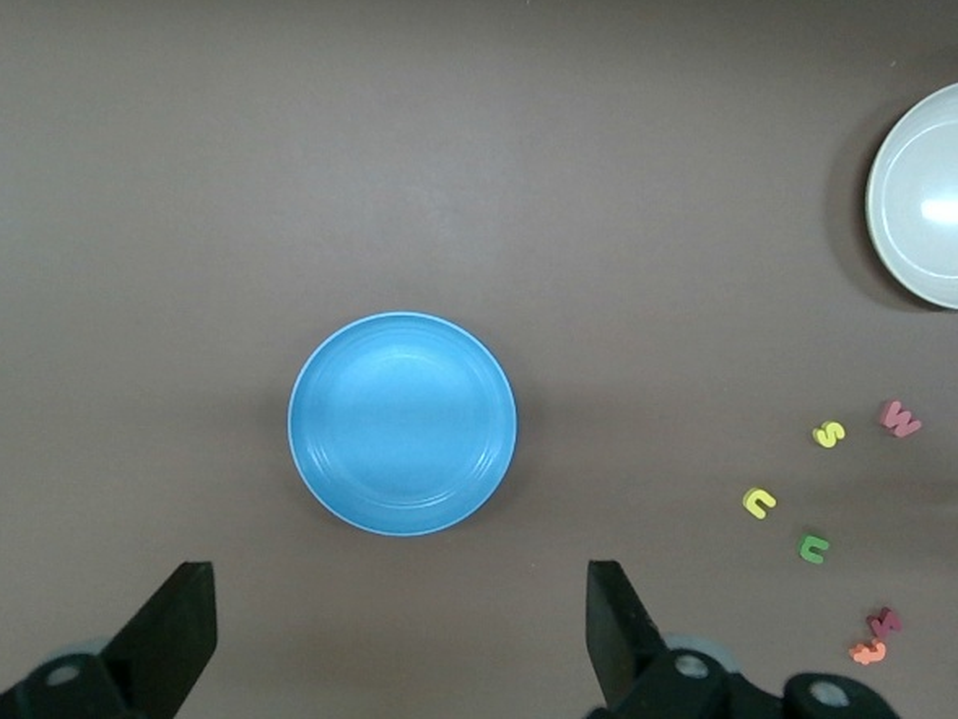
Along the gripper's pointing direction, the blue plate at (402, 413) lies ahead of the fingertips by 39.7 centimetres.
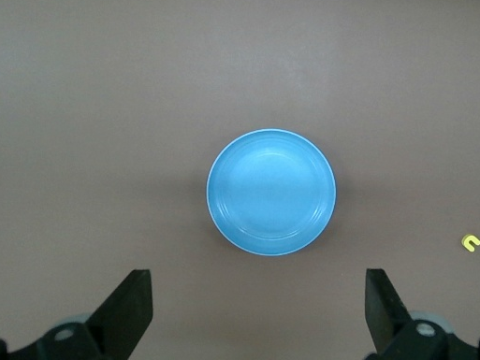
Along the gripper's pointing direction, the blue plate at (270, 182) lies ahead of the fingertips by 40.6 centimetres.
